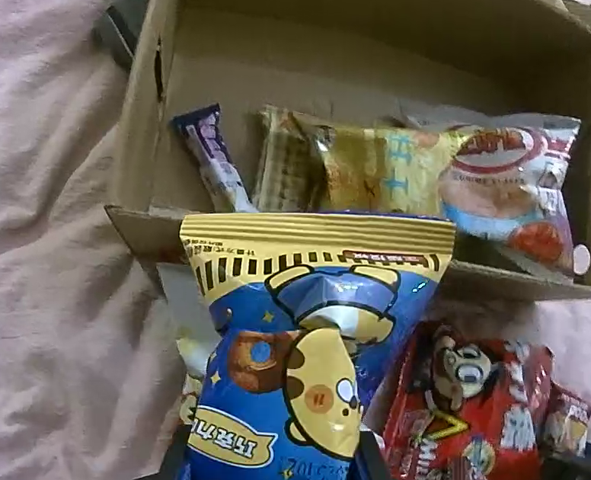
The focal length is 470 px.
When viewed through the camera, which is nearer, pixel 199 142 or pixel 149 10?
pixel 149 10

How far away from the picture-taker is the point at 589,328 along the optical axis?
308 mm

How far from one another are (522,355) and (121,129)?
8.69 inches

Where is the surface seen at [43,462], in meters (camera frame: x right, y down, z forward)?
(-0.113, 0.095, 0.170)

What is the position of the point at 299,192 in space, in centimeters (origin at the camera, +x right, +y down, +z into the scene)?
(0.3, -2.8, 27.0)

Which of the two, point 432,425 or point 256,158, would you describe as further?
point 256,158

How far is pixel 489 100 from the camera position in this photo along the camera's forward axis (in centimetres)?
33.7

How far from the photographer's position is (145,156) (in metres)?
0.22

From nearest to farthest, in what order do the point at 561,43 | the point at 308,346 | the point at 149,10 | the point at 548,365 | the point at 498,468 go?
the point at 308,346, the point at 149,10, the point at 498,468, the point at 548,365, the point at 561,43

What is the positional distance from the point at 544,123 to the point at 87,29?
32.0cm

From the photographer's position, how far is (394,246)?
122 mm

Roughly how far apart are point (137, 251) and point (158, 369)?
0.195ft

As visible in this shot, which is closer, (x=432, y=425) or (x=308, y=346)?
(x=308, y=346)

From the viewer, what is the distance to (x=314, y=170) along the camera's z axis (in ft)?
0.89

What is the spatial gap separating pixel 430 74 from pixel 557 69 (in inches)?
3.92

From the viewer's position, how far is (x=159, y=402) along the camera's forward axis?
0.20 metres

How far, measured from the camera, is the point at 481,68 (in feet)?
1.08

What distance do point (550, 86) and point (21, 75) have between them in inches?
15.01

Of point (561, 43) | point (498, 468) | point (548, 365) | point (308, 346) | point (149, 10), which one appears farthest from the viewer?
point (561, 43)

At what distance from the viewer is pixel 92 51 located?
0.978 ft

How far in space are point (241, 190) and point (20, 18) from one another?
23.7cm

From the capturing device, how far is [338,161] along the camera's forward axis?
0.807 ft

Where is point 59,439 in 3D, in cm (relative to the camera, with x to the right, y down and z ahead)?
(-10.6, 8.6, 17.7)
